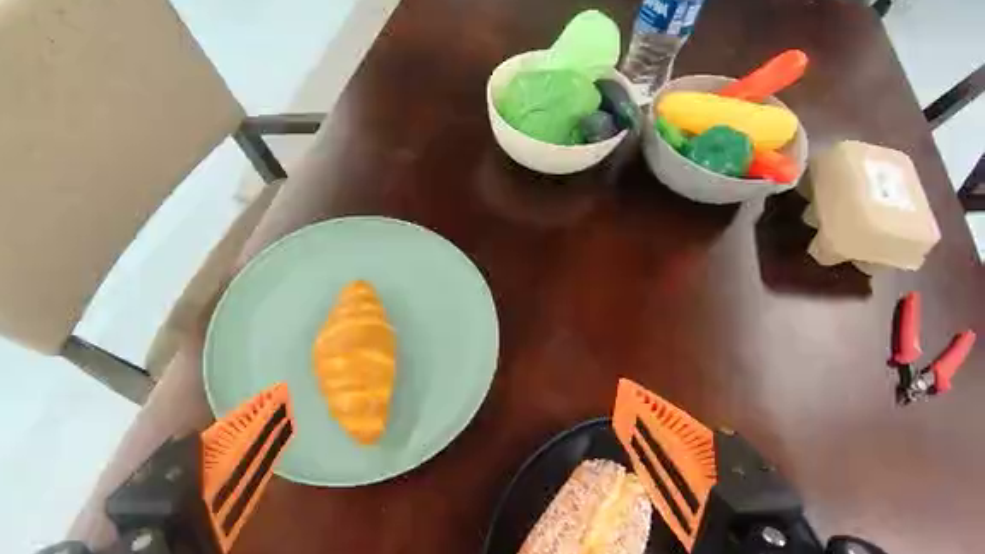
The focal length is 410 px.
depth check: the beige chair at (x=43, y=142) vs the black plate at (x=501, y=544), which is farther beige chair
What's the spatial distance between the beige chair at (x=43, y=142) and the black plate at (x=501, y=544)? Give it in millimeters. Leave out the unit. 694
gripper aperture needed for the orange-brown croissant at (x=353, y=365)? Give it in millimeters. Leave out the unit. 68
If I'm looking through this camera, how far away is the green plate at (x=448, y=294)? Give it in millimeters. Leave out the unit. 397
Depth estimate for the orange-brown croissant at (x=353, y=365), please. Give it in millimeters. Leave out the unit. 324
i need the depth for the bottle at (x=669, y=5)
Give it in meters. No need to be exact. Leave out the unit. 0.45
